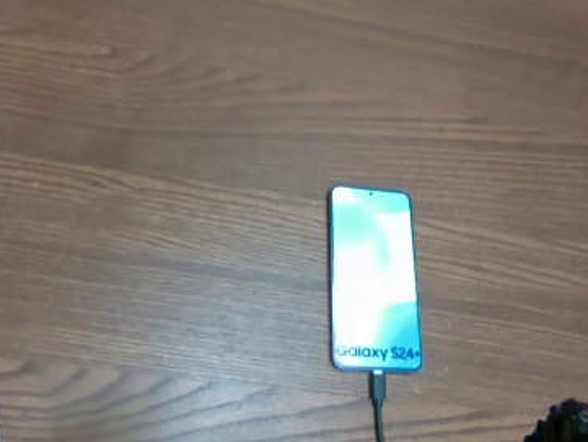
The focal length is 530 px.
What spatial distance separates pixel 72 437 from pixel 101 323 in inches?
3.27

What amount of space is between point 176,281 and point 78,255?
7.9 cm

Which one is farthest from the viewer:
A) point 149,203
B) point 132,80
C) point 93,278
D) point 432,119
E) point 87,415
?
point 432,119

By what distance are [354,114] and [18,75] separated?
0.304 metres

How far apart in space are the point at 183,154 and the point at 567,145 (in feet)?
1.289

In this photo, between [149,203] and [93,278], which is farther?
[149,203]

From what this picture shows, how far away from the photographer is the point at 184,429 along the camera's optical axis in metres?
0.377

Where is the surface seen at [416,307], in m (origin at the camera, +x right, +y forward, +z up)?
(0.102, 0.453, -0.073)

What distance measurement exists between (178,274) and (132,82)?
0.182m

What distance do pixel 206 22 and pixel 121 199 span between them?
0.660ft

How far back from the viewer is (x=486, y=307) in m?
0.477

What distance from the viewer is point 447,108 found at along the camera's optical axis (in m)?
0.546

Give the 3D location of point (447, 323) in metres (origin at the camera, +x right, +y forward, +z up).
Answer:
(0.131, 0.462, -0.089)

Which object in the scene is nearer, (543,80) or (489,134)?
(489,134)

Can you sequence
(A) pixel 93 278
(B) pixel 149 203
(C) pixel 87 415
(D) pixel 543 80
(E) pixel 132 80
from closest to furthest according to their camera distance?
(C) pixel 87 415, (A) pixel 93 278, (B) pixel 149 203, (E) pixel 132 80, (D) pixel 543 80

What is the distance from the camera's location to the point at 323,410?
0.408 metres

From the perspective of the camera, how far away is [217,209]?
1.462 ft

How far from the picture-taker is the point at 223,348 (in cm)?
40.5

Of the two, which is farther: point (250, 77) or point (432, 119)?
point (432, 119)

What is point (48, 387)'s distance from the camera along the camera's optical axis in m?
0.363

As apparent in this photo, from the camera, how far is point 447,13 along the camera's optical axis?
59.3 centimetres

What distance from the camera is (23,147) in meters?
0.422

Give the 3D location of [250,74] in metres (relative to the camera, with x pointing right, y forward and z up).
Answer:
(-0.043, 0.503, 0.137)
